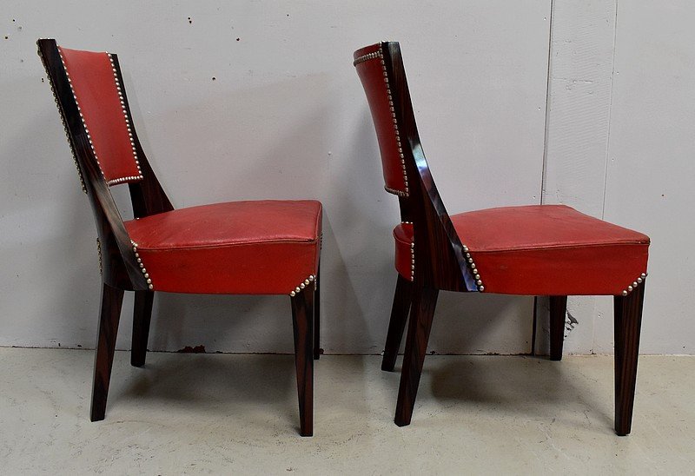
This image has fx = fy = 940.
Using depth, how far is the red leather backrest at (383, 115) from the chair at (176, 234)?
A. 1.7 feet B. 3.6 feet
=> A. 1.7 feet
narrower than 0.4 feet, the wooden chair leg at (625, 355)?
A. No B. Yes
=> B. Yes
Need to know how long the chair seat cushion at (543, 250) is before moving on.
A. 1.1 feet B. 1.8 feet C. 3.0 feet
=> B. 1.8 feet
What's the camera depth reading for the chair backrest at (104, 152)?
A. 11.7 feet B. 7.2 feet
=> B. 7.2 feet
